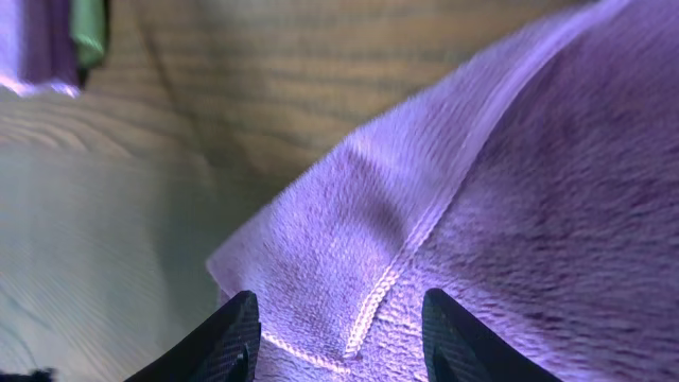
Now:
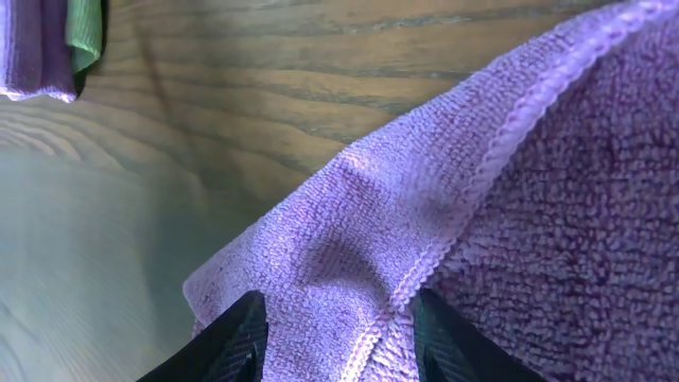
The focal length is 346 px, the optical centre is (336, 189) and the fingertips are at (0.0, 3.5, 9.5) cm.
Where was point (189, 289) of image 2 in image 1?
[213, 265]
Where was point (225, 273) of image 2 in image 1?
[246, 248]
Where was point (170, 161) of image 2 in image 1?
[176, 145]
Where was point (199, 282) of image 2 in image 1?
[223, 259]
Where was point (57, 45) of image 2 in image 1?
[63, 40]
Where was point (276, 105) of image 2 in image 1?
[277, 89]
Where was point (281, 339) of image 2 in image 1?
[298, 302]
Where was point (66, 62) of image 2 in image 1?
[71, 57]
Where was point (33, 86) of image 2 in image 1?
[40, 77]
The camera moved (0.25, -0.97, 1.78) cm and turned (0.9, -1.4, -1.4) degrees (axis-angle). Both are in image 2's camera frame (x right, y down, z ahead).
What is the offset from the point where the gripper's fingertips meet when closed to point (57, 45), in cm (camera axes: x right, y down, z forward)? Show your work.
Match in image 1: (63, 40)
Lens distortion: small
Corrected for the turn = (63, 40) rotated by (-0.9, 1.4, 1.4) degrees = (82, 43)
Parallax in x = 82 - 57 = 25 px
Pixels from centre = 82 - 336 = -254 px
Depth = (focal length · move right - pixels from centre · move ahead) / parallax = (346 · 0.25 - (-254) · 1.78) / 25 = (86.5 - (-452.12)) / 25 = 538.62 / 25 = 21.5 cm
Right of the camera ≈ -17.6 cm
Down from the camera ≈ -9.1 cm
Offset = (right, down, depth) - fingertips = (-17.6, -9.1, 21.5) - (0.0, 3.5, 9.5) = (-17.6, -12.6, 12.0) cm
If I closed now, would that point be between the fingertips? no
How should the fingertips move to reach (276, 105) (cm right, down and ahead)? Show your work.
Match in image 1: (277, 89)
Lens distortion: small
Corrected for the turn = (277, 89) rotated by (-0.9, 1.4, 1.4) degrees = (288, 94)
Parallax in x = 288 - 276 = 12 px
Pixels from centre = 288 - 336 = -48 px
Depth = (focal length · move right - pixels from centre · move ahead) / parallax = (346 · 0.25 - (-48) · 1.78) / 12 = (86.5 - (-85.44)) / 12 = 171.94 / 12 = 14.3 cm
Right of the camera = (x - centre x) · depth / focal length = (276 - 336) · 14.3 / 346 = -2.5 cm
Down from the camera = (y - centre y) · depth / focal length = (105 - 189) · 14.3 / 346 = -3.5 cm
Offset = (right, down, depth) - fingertips = (-2.5, -3.5, 14.3) - (0.0, 3.5, 9.5) = (-2.5, -7.0, 4.8) cm
If I closed now, would that point be between the fingertips? no
